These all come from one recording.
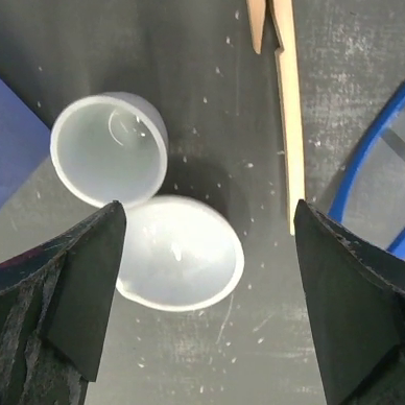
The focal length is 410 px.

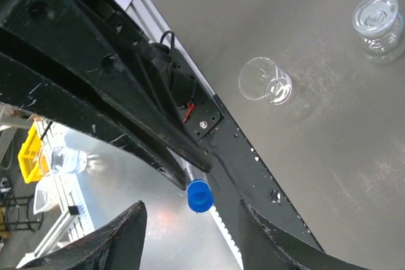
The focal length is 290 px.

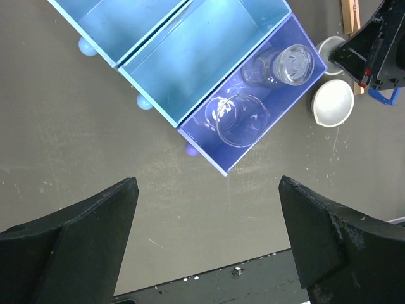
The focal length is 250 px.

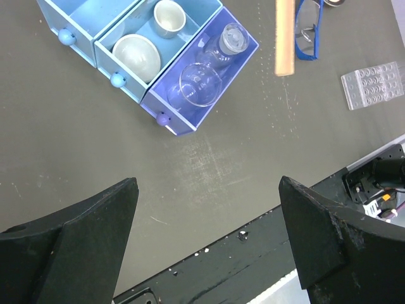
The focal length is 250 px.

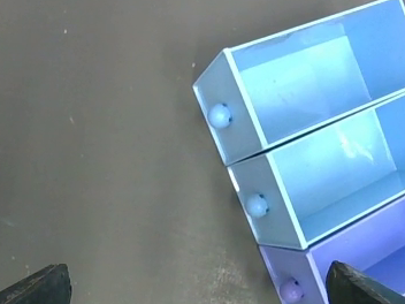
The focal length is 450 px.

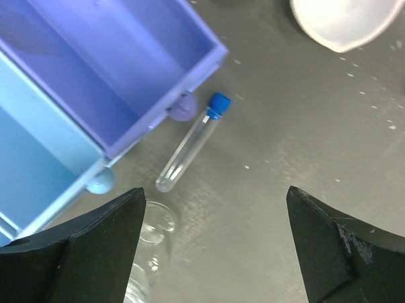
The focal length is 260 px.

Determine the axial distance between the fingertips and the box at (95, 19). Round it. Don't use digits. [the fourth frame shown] Eleven inches
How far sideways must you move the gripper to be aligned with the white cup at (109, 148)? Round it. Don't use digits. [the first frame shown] Left by two inches
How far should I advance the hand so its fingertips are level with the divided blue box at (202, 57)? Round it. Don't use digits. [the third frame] Eight inches
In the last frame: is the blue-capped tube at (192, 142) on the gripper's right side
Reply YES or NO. NO
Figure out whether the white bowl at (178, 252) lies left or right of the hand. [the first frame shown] Left
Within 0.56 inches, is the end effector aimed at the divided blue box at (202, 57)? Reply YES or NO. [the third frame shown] NO
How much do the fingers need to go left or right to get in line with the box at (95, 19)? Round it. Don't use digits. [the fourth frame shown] Left by six inches
